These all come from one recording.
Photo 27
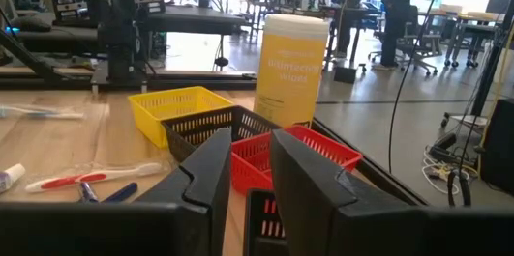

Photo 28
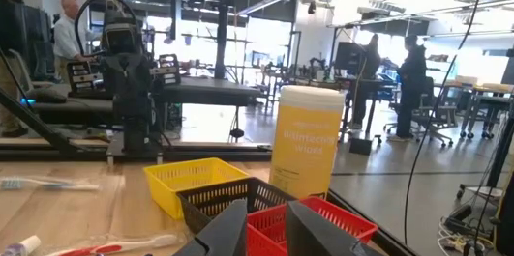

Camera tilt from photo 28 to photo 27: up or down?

Down

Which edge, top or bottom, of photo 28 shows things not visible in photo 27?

Top

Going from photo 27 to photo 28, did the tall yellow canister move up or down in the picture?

Down

